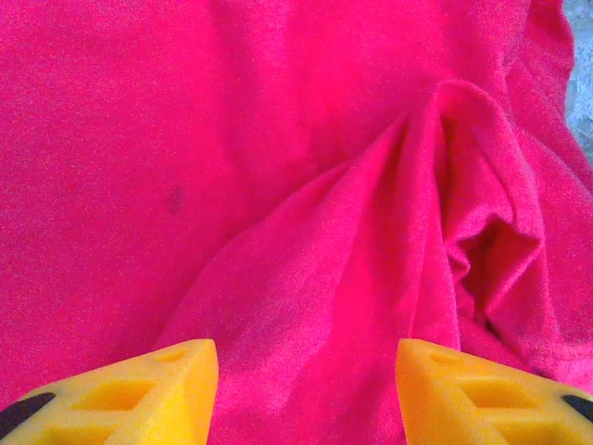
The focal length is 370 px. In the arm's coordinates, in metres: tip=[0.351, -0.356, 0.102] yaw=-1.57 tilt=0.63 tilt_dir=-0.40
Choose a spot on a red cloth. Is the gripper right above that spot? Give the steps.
Red cloth: at (306, 184)
Where the gripper would land: (278, 336)
Offset right in the image ≈ 0.017 m
Offset up in the image ≈ 0.060 m
Image right, in the arm's axes = (cos(yaw), sin(yaw)) = (cos(-1.57), sin(-1.57)) = (0.001, -1.000)
Image up, in the arm's axes = (-sin(yaw), cos(yaw)) = (1.000, 0.001)
Move = offset right * image right + offset up * image up = 0.017 * (0.001, -1.000) + 0.060 * (1.000, 0.001) = (0.060, -0.017) m
Target = tip + move = (0.351, -0.356) + (0.060, -0.017) = (0.411, -0.373) m
Distance to move = sqrt(0.060^2 + (-0.017)^2) = 0.062 m
Lined up (within 0.02 m)? 0.062 >= 0.02, so no
